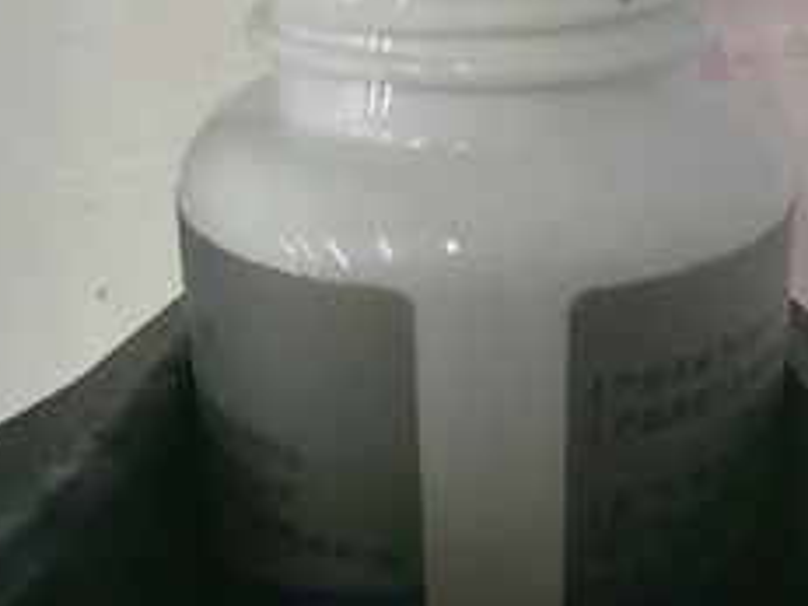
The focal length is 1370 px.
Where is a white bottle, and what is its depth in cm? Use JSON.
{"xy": [491, 239], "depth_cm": 9.1}
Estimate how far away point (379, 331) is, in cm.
9.2
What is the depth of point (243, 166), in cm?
9.9
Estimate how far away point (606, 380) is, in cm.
9.4
